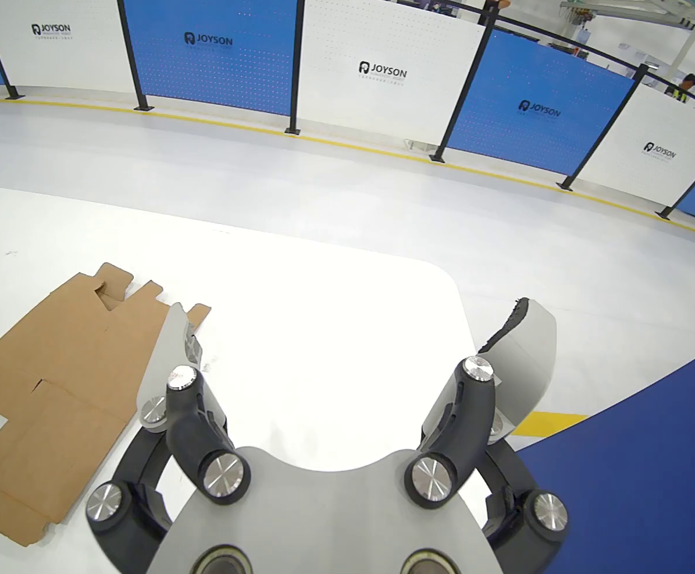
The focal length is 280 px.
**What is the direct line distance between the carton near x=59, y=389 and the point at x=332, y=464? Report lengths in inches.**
9 in

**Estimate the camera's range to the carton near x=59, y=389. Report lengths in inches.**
9 in

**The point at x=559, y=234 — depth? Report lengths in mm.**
2236 mm

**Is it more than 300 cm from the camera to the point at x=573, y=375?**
no

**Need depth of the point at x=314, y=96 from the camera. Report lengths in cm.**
248 cm

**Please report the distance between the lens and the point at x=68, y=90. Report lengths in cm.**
241 cm

